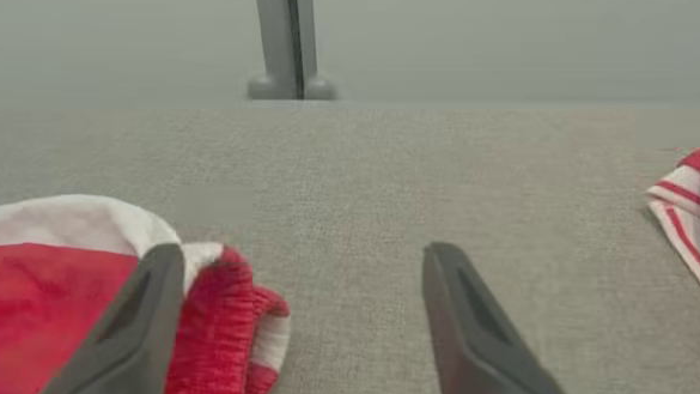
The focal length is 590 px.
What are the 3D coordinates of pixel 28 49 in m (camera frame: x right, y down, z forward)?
(-0.439, -0.201, 0.761)

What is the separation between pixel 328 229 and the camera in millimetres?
282

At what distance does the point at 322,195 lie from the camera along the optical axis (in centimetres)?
30.8

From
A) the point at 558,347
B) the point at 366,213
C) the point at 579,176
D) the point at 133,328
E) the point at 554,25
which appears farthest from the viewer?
the point at 554,25

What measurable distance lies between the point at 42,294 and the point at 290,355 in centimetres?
9.5

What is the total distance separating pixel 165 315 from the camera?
8.8cm

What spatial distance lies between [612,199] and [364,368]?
163 millimetres

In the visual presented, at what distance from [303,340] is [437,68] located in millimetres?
551

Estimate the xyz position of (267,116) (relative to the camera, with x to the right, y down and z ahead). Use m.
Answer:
(-0.059, -0.056, 0.403)

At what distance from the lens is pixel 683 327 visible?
0.23m

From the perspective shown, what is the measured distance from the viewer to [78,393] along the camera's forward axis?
0.07 meters

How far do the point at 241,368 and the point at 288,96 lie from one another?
64.0cm

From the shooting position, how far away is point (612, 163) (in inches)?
13.31

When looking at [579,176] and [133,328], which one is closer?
[133,328]

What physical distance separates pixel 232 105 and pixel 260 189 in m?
0.13

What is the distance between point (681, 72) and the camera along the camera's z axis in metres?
0.69

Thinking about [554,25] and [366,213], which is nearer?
[366,213]

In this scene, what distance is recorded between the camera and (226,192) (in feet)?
1.02

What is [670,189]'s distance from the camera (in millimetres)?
284

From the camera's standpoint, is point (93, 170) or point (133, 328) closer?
point (133, 328)

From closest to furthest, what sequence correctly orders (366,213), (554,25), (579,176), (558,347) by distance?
(558,347)
(366,213)
(579,176)
(554,25)

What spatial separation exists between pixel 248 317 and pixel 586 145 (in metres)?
0.25

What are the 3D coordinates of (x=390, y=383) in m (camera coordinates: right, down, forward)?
(0.013, 0.066, 0.211)
